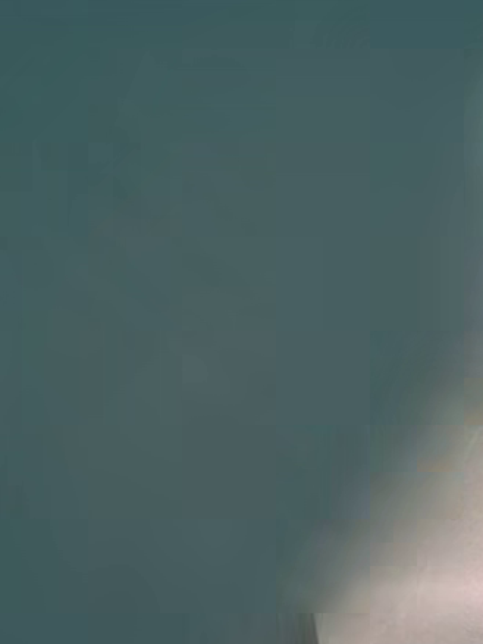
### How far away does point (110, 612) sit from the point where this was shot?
around 11.2 centimeters

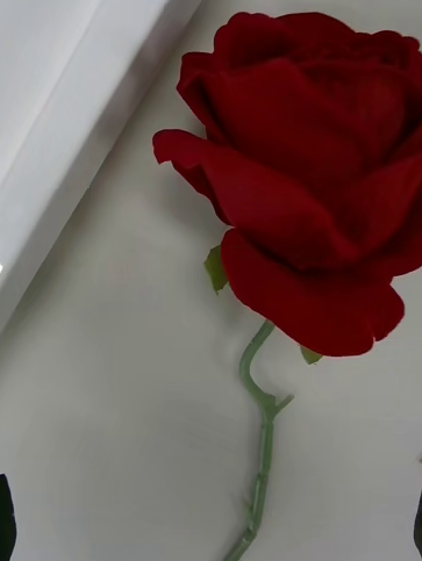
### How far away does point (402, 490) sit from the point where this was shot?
around 22.5 centimeters

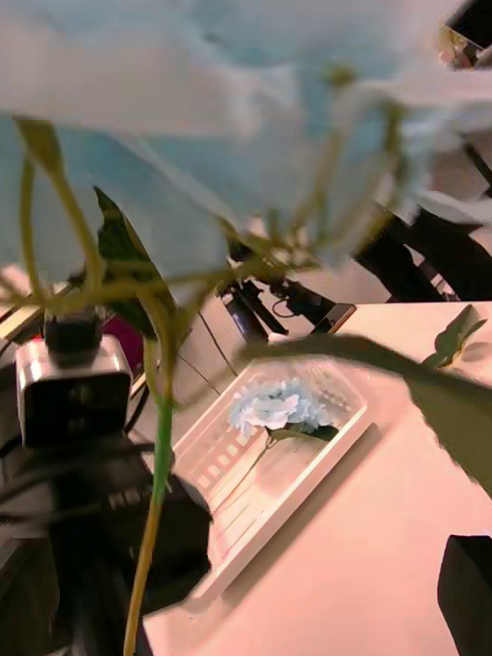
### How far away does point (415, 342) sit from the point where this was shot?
around 65.2 centimeters

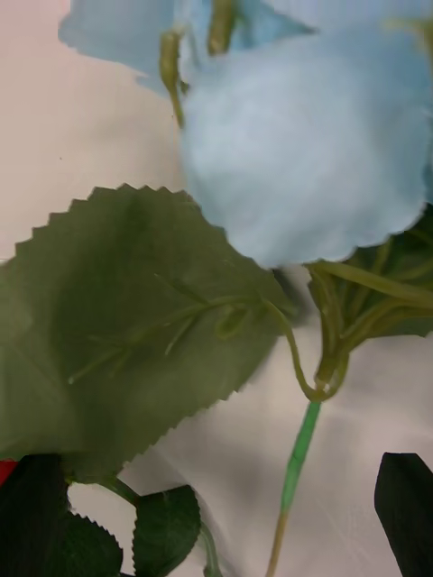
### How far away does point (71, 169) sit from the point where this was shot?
around 12.9 centimeters

